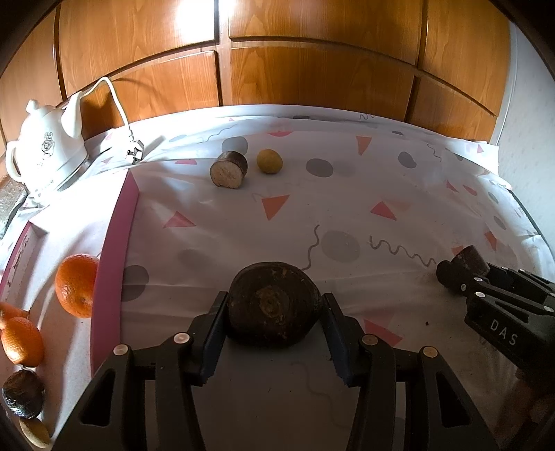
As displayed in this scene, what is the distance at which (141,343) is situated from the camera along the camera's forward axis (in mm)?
94

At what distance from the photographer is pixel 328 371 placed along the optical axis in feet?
0.305

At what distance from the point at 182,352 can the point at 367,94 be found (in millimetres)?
461

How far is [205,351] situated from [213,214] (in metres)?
0.122

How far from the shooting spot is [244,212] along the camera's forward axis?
0.174 meters

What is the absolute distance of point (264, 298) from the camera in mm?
98

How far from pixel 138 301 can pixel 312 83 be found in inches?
15.96

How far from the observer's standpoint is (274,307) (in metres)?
0.096

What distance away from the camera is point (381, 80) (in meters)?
0.288

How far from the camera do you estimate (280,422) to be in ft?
0.242

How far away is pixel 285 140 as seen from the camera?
9.01 inches

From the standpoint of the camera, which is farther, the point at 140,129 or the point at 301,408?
the point at 140,129

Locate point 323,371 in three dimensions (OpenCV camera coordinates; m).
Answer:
(0.025, 0.067, 0.093)

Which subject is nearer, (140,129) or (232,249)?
(232,249)

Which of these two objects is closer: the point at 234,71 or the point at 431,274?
the point at 431,274

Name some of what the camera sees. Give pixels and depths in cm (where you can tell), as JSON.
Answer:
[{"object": "pink-rimmed tray", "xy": [114, 250], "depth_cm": 11.5}, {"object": "small yellow round fruit", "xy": [270, 161], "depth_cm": 20.8}, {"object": "white cord", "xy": [119, 107]}, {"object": "white teapot-shaped kettle", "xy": [45, 149]}, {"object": "dark avocado", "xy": [24, 394]}]

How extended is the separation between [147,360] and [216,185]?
169 mm

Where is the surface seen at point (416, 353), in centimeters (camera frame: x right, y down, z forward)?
(5.8, 4.6, 6.4)
